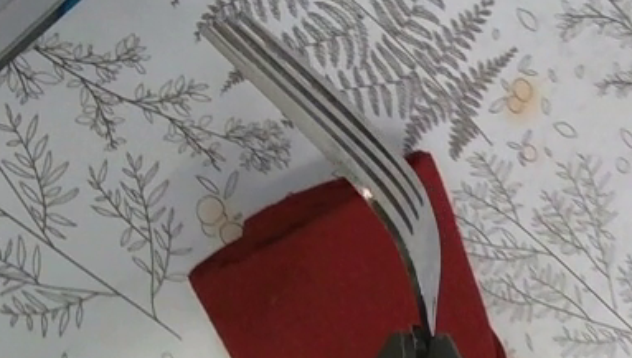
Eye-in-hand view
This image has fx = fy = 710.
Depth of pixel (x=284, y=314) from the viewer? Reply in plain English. Pixel (x=284, y=314) sits about 8.7 in away.
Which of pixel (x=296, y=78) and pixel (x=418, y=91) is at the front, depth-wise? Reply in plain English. Pretty sure it's pixel (x=296, y=78).
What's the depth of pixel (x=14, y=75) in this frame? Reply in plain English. Looks like 9.1 in.
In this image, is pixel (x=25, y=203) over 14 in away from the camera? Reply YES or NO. NO.
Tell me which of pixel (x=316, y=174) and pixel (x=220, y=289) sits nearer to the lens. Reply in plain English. The closer one is pixel (x=220, y=289).
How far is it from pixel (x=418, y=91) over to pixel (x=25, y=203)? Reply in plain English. About 5.2 in.
